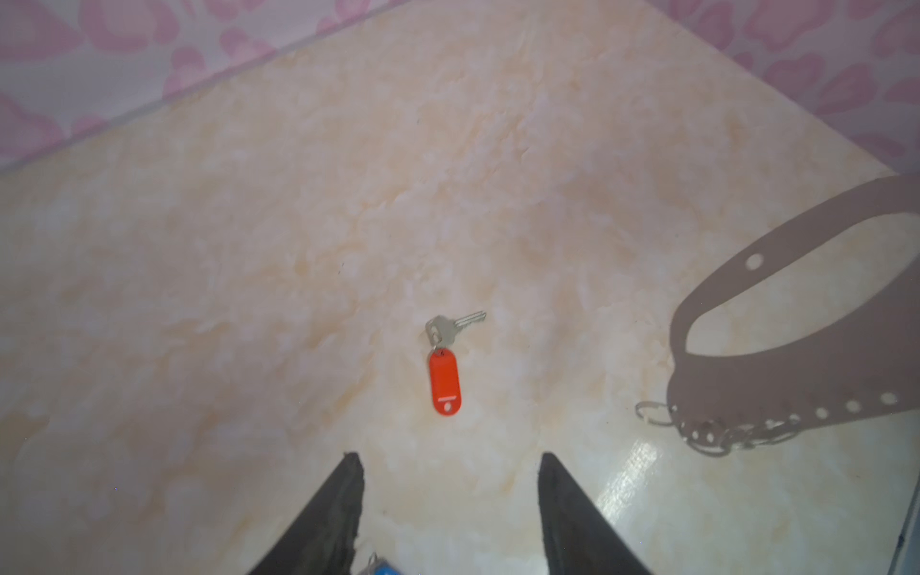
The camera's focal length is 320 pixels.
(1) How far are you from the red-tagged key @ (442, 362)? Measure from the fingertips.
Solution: 6.6 inches.
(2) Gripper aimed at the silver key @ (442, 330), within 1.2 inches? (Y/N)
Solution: N.
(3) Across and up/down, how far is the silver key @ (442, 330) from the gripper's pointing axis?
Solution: 0.1 inches left, 2.6 inches down.
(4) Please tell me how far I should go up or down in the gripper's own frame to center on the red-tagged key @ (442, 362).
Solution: 3.1 inches down.
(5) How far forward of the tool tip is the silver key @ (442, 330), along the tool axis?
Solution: 6.6 inches.
